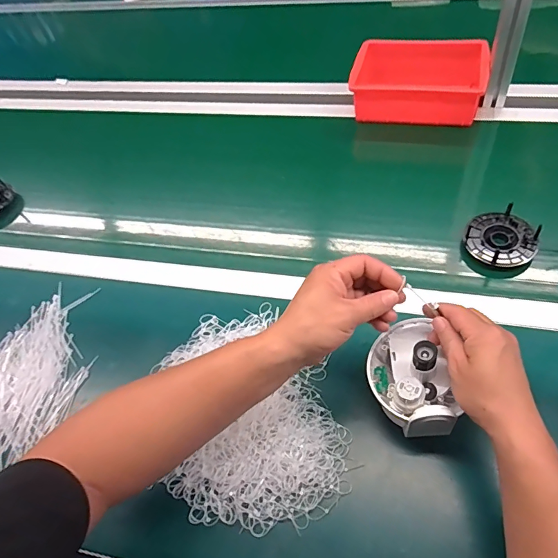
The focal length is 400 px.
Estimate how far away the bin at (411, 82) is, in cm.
78.4
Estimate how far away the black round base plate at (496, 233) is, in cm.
58.5
